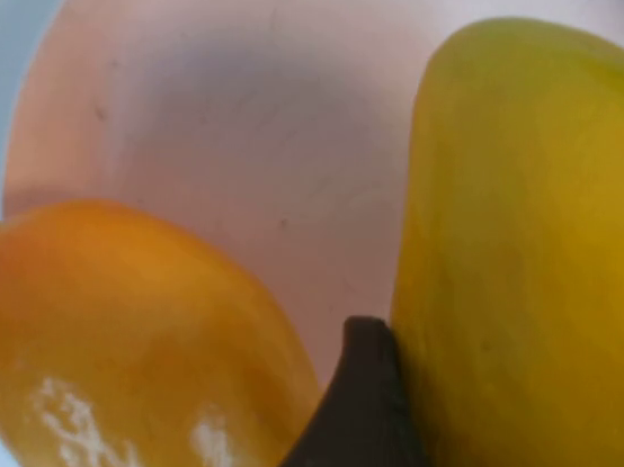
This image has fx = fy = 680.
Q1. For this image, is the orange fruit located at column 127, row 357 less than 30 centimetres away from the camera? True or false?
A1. true

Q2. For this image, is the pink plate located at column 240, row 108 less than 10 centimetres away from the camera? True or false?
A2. false

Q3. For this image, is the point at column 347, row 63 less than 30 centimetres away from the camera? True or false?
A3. true

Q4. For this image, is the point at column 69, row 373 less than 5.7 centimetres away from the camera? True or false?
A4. false

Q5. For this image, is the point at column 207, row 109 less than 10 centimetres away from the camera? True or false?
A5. false

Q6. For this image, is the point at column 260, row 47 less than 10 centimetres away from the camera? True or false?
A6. false

